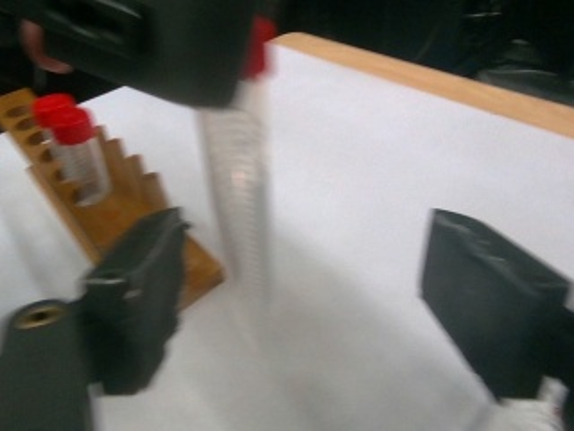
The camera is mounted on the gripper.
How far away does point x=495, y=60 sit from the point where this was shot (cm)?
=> 186.0 centimetres from the camera.
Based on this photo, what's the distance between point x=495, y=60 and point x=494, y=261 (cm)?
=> Roughly 214.0 centimetres in a straight line.
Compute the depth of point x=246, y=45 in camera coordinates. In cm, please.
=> 6.9 centimetres, roughly.
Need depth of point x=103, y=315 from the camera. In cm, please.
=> That's 6.7 centimetres.
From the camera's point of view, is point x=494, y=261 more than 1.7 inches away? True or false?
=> True
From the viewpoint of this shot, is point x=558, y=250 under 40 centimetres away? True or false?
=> True
